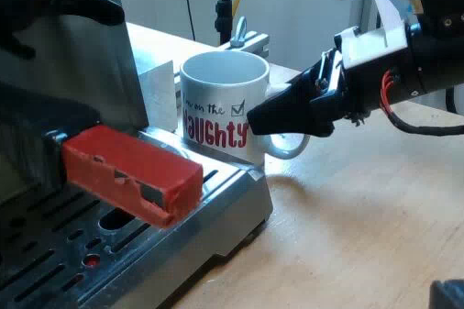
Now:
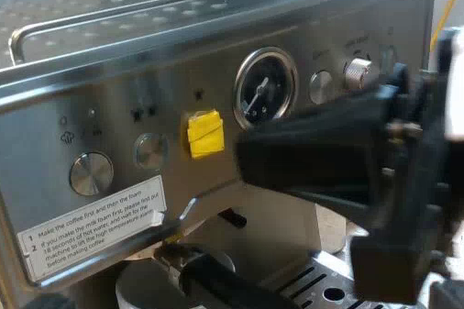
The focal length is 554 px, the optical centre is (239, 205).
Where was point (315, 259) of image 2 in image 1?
[142, 132]
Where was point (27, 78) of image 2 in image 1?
out of view
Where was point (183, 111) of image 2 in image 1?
out of view
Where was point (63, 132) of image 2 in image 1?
out of view
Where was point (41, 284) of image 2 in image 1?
out of view
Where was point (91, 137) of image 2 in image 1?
out of view
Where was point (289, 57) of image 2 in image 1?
out of view
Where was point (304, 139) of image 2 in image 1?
out of view
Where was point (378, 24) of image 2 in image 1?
out of view
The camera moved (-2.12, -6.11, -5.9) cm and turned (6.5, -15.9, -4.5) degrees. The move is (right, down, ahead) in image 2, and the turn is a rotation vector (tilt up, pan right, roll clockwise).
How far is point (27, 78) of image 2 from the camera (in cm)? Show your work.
Same point in image 1: out of view, so can't triangulate
Estimated depth ≈ 20.8 cm
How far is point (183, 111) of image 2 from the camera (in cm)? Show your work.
Same point in image 1: out of view, so can't triangulate
Estimated depth ≈ 25.8 cm
